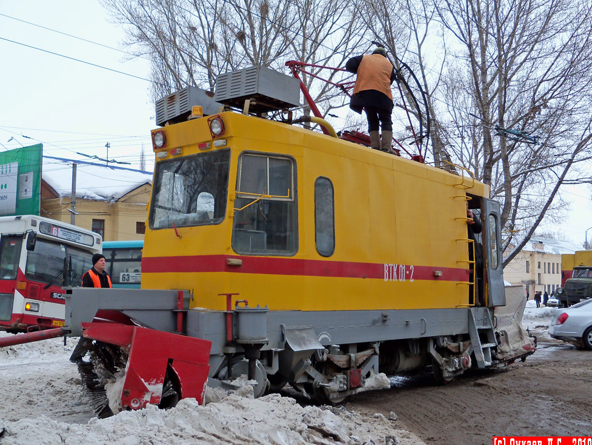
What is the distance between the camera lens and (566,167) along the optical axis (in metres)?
18.4

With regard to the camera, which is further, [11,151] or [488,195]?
[11,151]

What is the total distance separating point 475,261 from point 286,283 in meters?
5.41

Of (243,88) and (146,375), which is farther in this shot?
(243,88)

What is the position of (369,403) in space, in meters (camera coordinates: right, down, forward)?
(1.03, 2.53, 8.20)

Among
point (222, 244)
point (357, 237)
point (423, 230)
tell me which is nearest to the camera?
point (222, 244)

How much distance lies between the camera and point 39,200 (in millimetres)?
30504

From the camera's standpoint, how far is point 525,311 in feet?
96.6

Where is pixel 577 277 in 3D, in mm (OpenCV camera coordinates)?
(14301, 2820, 29855)

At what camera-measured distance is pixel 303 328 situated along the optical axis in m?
6.97

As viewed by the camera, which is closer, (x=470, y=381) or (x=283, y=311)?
(x=283, y=311)

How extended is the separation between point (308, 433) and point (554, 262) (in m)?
74.9

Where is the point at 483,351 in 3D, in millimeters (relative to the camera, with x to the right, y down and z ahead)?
(3396, 2338, 10613)

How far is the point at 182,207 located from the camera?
7186 mm

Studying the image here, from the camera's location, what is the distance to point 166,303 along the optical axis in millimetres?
6452

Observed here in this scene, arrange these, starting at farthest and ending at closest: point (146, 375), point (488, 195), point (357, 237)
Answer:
point (488, 195) → point (357, 237) → point (146, 375)

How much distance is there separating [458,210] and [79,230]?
11682 mm

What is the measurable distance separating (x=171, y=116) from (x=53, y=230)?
1045cm

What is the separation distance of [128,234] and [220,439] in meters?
32.2

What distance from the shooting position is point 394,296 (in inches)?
335

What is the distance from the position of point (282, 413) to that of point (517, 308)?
8.11m

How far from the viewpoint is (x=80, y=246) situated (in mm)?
17370

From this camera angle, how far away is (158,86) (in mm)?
22177
